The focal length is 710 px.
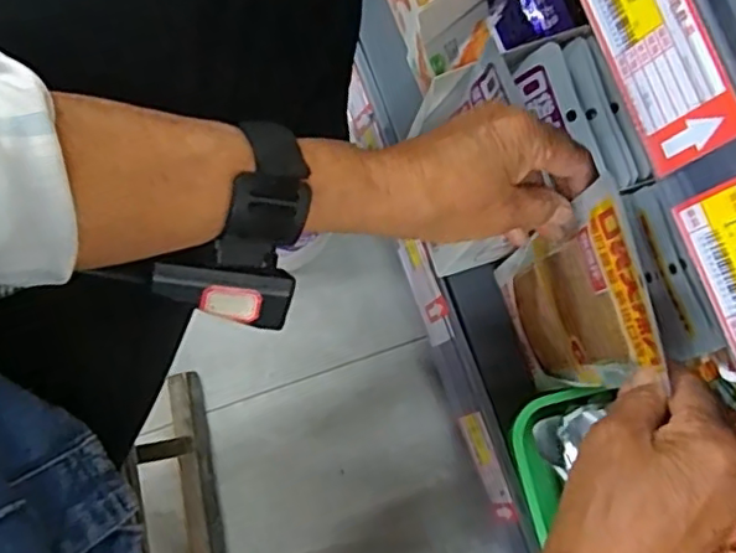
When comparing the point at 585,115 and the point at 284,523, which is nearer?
the point at 585,115

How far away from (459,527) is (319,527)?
0.138m

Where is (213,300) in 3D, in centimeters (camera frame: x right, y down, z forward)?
(-7.4, 1.2, 34.1)

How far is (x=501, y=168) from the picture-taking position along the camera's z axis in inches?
13.62

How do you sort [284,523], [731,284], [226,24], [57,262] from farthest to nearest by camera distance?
[284,523]
[226,24]
[57,262]
[731,284]

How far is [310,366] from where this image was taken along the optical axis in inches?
28.55

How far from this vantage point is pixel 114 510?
11.67 inches

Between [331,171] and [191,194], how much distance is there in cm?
6.5

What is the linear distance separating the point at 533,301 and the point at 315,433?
291 mm

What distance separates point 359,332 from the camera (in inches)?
28.86

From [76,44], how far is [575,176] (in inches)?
10.58

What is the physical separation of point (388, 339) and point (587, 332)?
0.331 m

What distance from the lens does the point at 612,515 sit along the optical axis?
28.7cm

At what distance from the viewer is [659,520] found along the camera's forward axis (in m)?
0.283

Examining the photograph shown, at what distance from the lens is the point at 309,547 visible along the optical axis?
2.283ft

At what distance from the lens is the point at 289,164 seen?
12.09 inches

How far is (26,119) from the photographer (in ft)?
0.861

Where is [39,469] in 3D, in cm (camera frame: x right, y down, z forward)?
(-12.9, 7.5, 27.8)

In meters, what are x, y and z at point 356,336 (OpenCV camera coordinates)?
(-0.012, 0.062, 0.732)

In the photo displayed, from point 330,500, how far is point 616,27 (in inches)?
21.65

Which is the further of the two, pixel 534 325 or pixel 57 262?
pixel 534 325

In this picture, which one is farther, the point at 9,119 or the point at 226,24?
the point at 226,24

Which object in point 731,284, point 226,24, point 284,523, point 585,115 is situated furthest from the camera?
point 284,523
